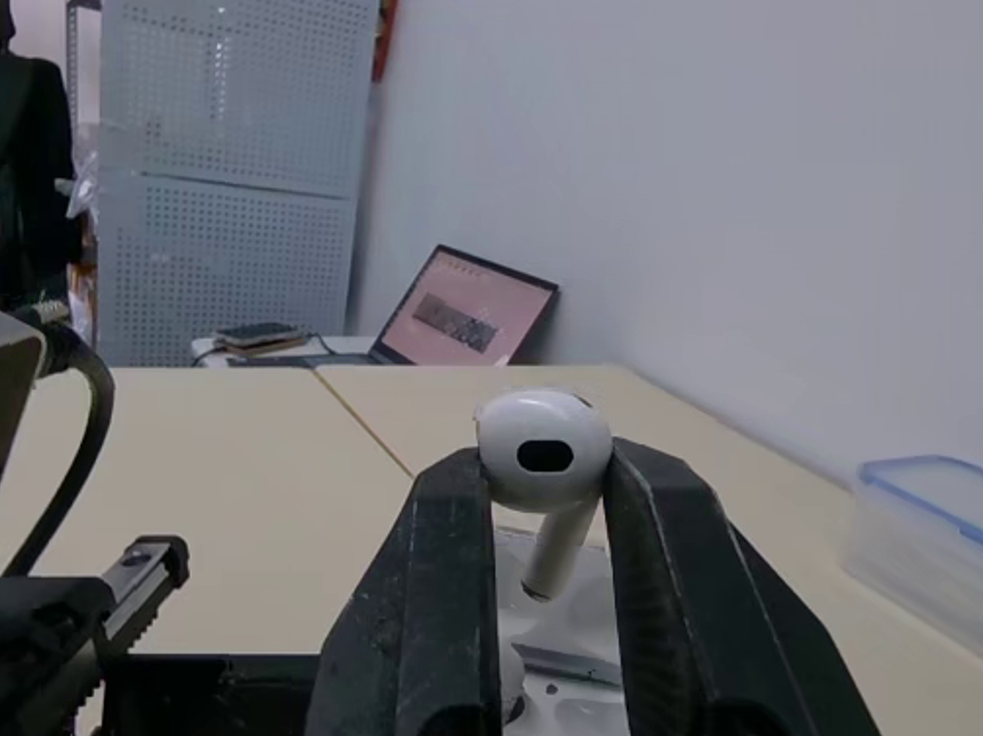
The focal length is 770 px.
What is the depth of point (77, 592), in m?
0.140
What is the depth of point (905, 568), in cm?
49.1
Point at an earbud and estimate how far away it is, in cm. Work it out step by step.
Pixel: (547, 447)
Edges: (505, 504), (604, 471)
Span in pixels = sqrt((604 - 505)^2 + (504 - 471)^2) = 104 px
Physical span: about 1.3 cm
Distance = focal length * physical span / span in pixels = 770 * 1.3 / 104 = 9.6 cm
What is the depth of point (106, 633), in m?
0.143
